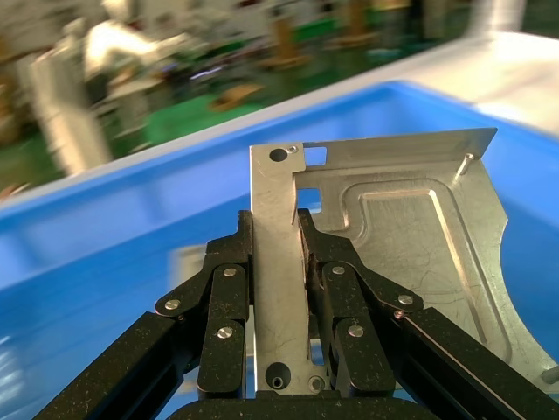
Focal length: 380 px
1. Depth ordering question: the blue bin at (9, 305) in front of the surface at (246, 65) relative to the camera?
yes
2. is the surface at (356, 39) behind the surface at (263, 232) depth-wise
yes
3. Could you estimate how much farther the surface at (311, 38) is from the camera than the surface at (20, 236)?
11.4 feet
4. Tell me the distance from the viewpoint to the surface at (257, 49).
12.3 feet
